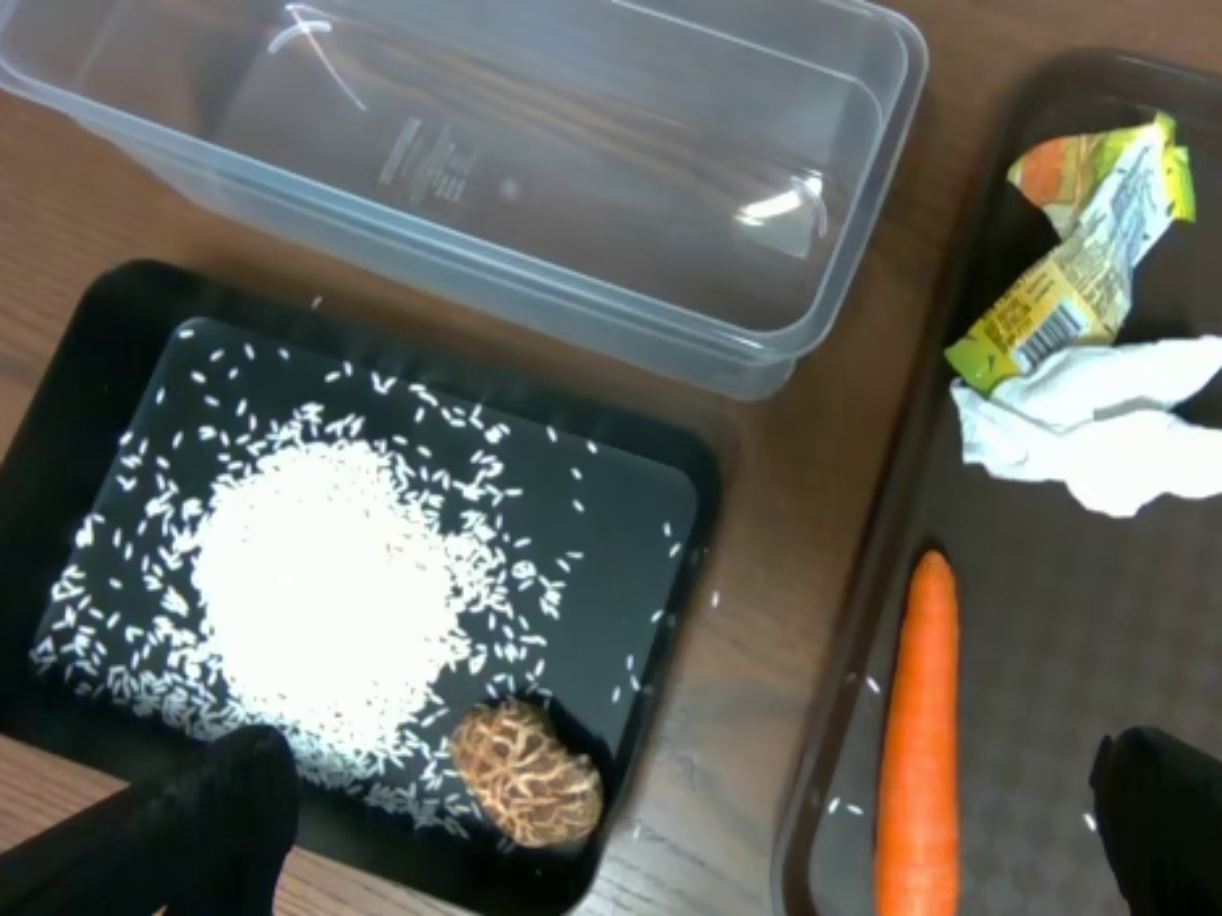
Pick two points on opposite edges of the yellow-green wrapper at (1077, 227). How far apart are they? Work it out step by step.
Actual span ≈ 12.5 cm
Edge pixels: (971, 388), (1150, 120)
Span in the image = √((1150 − 971)² + (388 − 120)²) = 322 px
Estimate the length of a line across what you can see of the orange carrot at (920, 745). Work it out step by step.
Actual span ≈ 2.6 cm
Edge pixels: (885, 745), (956, 745)
Span in the image = 956 − 885 = 71 px
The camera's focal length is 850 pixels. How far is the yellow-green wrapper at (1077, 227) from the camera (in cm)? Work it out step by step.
Depth = focal length × actual span / span in the image = 850 × 12.5 / 322 = 33.0 cm
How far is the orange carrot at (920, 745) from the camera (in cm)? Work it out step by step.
Depth = focal length × actual span / span in the image = 850 × 2.6 / 71 = 31.1 cm
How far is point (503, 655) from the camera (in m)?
0.342
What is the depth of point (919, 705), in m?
0.320
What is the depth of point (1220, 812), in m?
0.075
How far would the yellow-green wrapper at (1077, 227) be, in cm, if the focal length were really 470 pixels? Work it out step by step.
Depth = focal length × actual span / span in the image = 470 × 12.5 / 322 = 18.2 cm
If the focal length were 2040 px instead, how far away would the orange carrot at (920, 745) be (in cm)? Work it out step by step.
Depth = focal length × actual span / span in the image = 2040 × 2.6 / 71 = 74.7 cm
